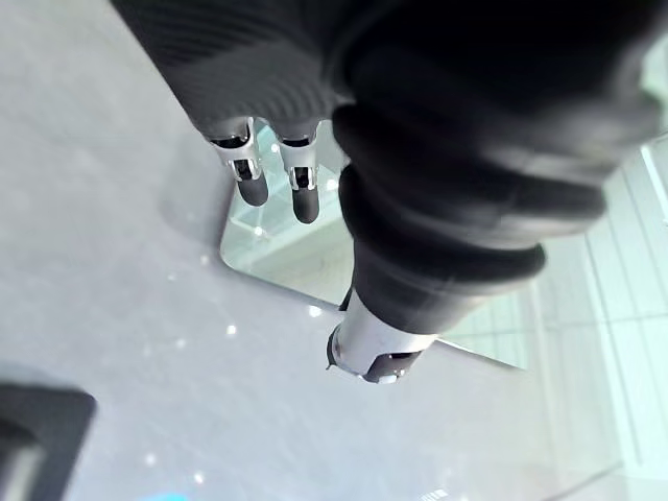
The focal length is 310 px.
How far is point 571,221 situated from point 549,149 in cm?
1.6

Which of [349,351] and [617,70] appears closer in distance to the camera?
[617,70]

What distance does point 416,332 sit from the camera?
0.091 metres

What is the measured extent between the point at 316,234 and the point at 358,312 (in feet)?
0.550

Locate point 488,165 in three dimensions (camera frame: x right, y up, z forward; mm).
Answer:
(25, 16, 54)

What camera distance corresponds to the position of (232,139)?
12.2cm

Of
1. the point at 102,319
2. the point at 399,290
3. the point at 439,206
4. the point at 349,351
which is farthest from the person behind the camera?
the point at 102,319

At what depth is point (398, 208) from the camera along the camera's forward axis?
6.8 cm

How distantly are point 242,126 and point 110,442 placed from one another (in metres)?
0.148

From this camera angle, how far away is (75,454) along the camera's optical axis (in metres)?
0.132

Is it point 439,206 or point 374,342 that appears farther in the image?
point 374,342

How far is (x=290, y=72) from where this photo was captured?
72 millimetres

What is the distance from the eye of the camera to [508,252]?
0.216 feet

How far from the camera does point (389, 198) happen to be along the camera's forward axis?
0.222 feet

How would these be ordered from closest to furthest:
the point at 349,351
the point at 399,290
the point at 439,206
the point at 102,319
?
the point at 439,206, the point at 399,290, the point at 349,351, the point at 102,319

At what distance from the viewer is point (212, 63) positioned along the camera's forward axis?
0.241ft

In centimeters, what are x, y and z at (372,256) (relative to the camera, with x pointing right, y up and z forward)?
(0.8, 0.1, 8.1)

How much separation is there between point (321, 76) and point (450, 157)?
3.5cm

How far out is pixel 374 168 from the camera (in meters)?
0.065

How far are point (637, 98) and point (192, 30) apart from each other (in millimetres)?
81

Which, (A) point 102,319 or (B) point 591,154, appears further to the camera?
(A) point 102,319

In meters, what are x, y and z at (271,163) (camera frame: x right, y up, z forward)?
(-0.053, 0.076, 0.242)
